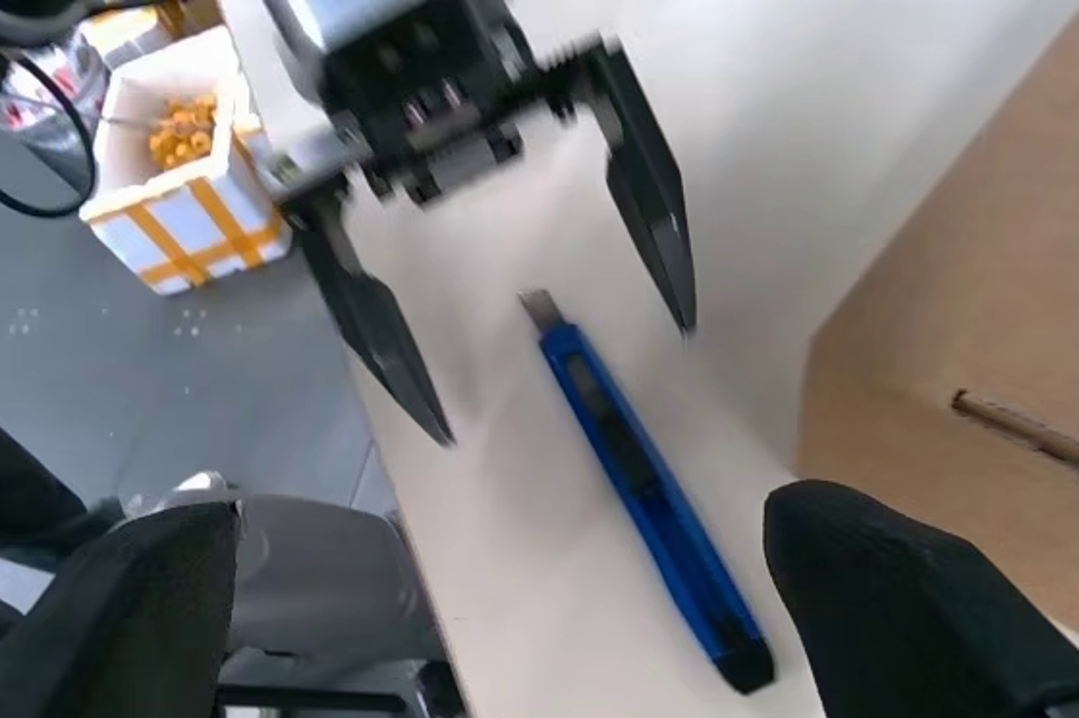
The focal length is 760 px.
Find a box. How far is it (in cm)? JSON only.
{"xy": [186, 226], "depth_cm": 130.4}
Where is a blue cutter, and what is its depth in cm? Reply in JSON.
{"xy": [705, 593], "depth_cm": 20.3}
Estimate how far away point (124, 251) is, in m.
1.358
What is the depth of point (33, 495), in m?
0.952
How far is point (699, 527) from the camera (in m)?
0.210
